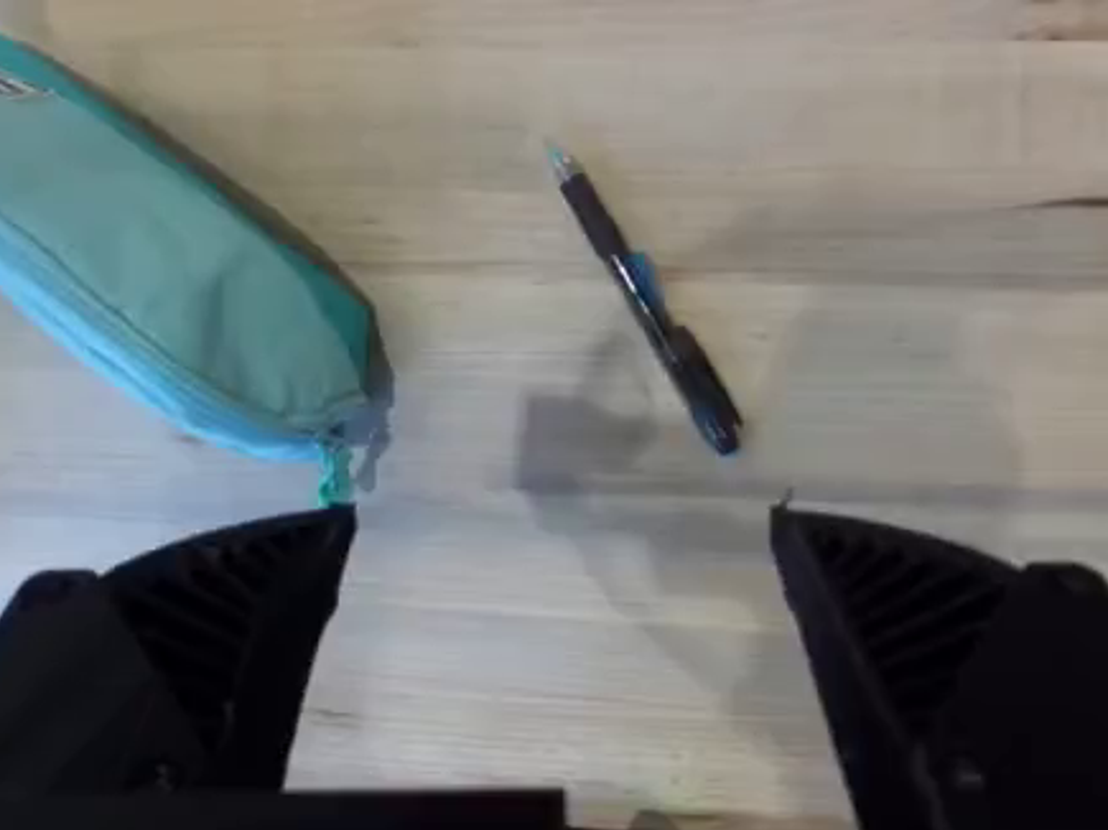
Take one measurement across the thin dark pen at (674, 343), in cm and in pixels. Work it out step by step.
Real span: about 13.9 cm
Edges: (563, 151), (735, 449)
Apparent span = sqrt((735 - 563)^2 + (449 - 151)^2) = 344 px
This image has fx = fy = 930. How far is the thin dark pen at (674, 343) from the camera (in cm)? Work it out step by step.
Distance = focal length * real span / apparent span = 930 * 13.9 / 344 = 37.6 cm
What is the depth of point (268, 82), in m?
0.389
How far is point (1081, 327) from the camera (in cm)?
36.3
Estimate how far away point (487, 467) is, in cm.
40.1
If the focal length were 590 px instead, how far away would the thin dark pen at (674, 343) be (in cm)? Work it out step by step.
Distance = focal length * real span / apparent span = 590 * 13.9 / 344 = 23.8 cm
